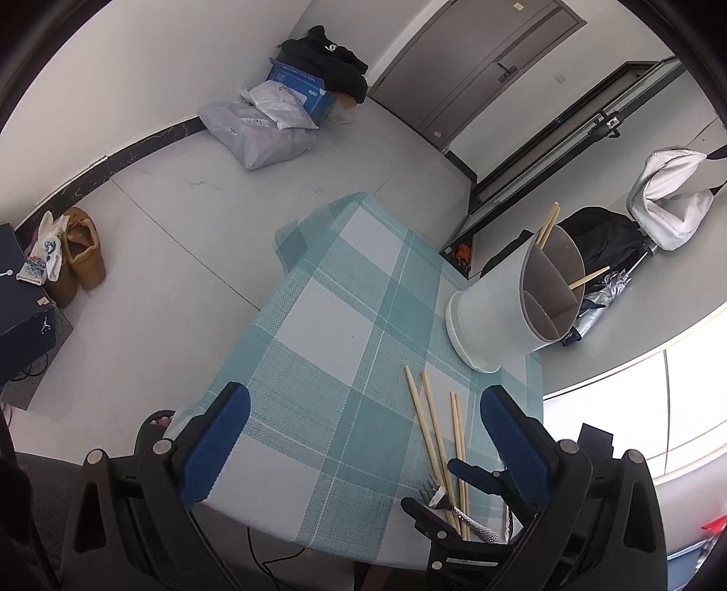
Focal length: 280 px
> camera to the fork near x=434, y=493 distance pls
About 21.9 cm from the camera.
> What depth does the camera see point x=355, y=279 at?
Its depth is about 28.6 cm.
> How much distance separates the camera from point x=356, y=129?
The depth is 145.3 cm.
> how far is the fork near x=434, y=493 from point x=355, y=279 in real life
Around 22.8 cm.
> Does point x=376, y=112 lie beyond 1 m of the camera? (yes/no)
Yes.
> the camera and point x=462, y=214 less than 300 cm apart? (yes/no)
Yes.
